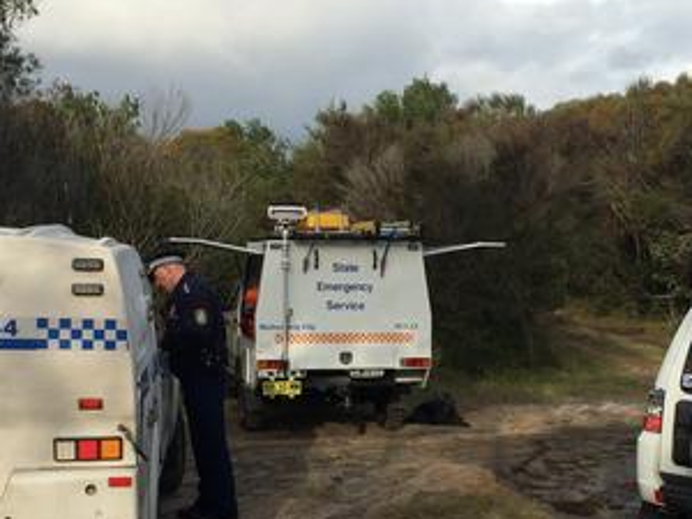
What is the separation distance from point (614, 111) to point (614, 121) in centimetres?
279

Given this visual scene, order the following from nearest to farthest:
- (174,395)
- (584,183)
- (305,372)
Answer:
(174,395) < (305,372) < (584,183)

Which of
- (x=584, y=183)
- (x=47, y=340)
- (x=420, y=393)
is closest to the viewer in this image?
(x=47, y=340)

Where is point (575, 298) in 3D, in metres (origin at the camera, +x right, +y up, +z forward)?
(7.59, -1.30, 38.22)

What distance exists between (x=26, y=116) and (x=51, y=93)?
210 cm

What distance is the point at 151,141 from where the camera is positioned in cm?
2312

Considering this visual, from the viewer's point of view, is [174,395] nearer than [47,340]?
No

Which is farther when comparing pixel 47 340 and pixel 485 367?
pixel 485 367

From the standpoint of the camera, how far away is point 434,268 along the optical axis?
934 inches

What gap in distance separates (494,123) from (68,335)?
3134 centimetres

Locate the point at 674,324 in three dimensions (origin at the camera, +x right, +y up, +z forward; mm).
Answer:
(9945, -1958, 34846)

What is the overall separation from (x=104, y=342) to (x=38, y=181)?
47.3 feet

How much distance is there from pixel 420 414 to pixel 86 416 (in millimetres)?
9457

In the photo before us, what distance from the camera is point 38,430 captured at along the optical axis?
5577mm

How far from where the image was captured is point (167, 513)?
8778 millimetres

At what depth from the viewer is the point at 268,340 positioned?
13266 mm

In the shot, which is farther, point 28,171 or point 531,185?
point 531,185

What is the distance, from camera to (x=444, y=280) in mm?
23611

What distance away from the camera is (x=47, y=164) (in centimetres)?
1985

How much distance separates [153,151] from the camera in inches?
898

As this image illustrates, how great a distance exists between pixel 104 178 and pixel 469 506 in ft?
47.4

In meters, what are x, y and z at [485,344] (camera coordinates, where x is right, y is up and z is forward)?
(2.87, -1.75, 23.87)

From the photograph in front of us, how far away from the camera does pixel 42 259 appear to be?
5.58 m
